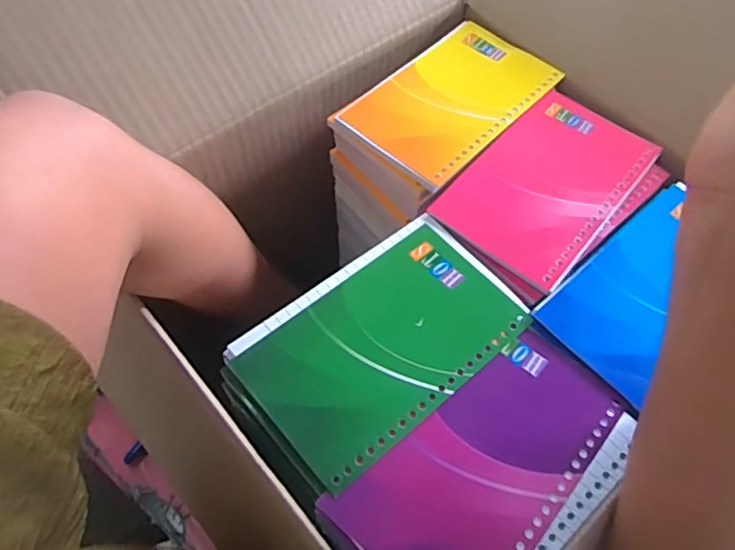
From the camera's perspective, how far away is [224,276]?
1.021 ft

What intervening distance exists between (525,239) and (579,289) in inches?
1.58

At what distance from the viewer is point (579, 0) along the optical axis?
1.253 ft

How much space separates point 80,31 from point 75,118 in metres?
0.097

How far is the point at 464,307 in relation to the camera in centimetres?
28.7

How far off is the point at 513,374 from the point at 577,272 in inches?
2.73

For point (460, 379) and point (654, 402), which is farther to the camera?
point (460, 379)

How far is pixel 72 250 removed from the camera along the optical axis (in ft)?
0.592

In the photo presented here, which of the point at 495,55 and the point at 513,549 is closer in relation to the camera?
the point at 513,549

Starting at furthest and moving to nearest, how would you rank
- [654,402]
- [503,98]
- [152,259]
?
[503,98]
[152,259]
[654,402]

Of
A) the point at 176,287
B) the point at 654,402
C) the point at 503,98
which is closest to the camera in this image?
the point at 654,402

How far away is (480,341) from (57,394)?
0.187 metres

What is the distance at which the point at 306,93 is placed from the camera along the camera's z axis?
0.360 metres

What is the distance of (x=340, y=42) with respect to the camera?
0.362m

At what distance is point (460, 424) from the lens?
0.254 meters

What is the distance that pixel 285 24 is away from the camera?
0.346 m

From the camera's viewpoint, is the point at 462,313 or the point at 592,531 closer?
the point at 592,531

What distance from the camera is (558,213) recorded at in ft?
1.045

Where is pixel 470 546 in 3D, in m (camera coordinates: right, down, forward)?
(0.042, 0.112, 0.228)

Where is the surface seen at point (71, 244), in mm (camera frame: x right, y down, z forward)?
(-93, -9, 181)

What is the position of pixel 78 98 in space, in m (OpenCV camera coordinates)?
(-0.150, -0.092, 0.300)

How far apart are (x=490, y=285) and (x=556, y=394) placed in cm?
6.5

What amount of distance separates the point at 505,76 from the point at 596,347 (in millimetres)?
192
